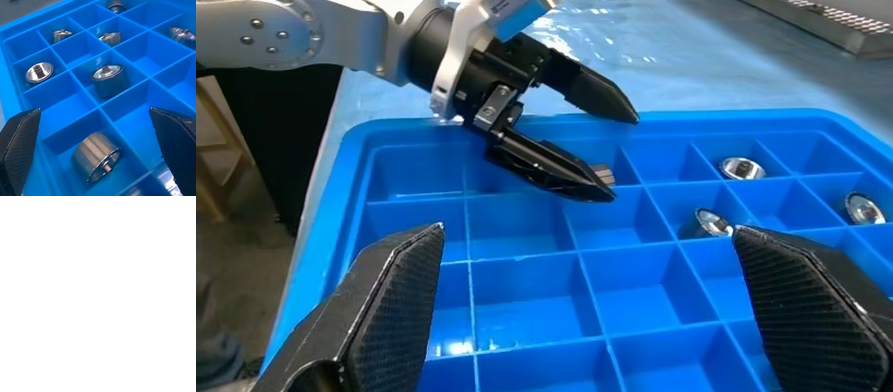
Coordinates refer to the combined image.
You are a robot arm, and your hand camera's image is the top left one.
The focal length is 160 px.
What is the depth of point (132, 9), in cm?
21.4
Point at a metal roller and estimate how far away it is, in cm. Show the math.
Position in the image: (96, 157)
Edges: (78, 170), (112, 143)
Size in the image = √((112 - 78)² + (170 - 143)²) = 43 px
True size ≈ 3.1 cm
Depth = focal length × true size / size in the image = 160 × 3.1 / 43 = 11.5 cm
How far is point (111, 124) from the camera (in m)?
0.122
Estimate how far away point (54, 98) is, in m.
0.177
